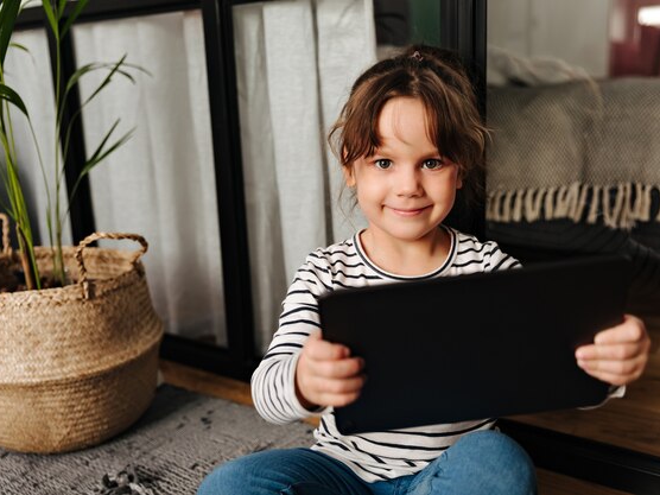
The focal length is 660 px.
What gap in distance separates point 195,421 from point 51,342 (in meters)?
0.35

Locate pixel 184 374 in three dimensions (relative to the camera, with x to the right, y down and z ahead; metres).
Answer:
(-0.36, 0.31, 1.63)

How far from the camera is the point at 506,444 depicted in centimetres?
80

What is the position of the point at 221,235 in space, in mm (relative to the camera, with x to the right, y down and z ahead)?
(-243, -27, 1492)

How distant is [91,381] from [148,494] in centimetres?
24

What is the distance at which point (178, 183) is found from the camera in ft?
5.39

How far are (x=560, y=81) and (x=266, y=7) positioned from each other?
37.8 inches

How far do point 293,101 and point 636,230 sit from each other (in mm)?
867

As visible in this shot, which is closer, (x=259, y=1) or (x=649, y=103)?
(x=259, y=1)

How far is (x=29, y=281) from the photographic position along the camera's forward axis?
1318 mm

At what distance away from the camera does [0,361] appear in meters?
1.20

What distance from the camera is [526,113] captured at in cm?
158

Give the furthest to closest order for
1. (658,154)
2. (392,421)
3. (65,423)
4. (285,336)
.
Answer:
(658,154) > (65,423) > (285,336) > (392,421)

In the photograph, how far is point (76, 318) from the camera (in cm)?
121

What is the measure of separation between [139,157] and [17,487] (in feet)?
2.68

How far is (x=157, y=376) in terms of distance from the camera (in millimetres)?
1436

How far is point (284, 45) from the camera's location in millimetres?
1350

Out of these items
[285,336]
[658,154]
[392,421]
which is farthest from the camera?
[658,154]

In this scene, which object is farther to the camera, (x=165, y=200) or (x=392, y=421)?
(x=165, y=200)

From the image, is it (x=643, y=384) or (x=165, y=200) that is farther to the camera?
(x=165, y=200)

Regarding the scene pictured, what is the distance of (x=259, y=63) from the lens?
1.40 meters

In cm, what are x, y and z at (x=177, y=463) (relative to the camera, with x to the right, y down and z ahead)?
(-28, 40, 124)

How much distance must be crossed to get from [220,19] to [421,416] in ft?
3.17
